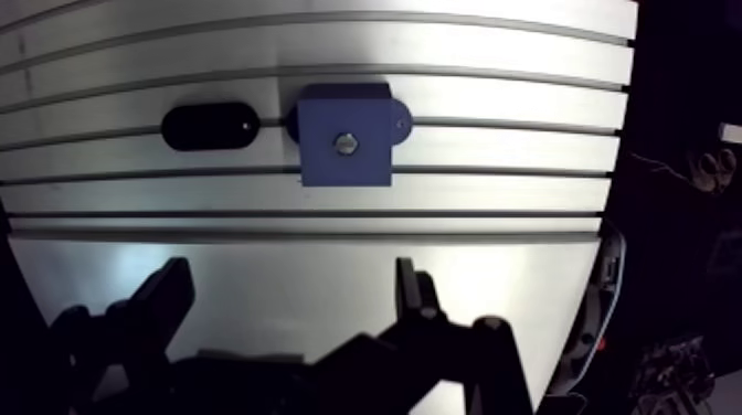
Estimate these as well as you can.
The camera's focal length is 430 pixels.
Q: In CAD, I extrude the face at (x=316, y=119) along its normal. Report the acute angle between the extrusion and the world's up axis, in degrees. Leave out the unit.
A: 2
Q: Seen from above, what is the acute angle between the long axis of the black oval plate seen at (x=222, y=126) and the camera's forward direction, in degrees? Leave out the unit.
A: 89
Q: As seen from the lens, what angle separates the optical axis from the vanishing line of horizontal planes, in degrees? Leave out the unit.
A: 64
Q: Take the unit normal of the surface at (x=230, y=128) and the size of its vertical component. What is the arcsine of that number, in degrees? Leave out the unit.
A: 76
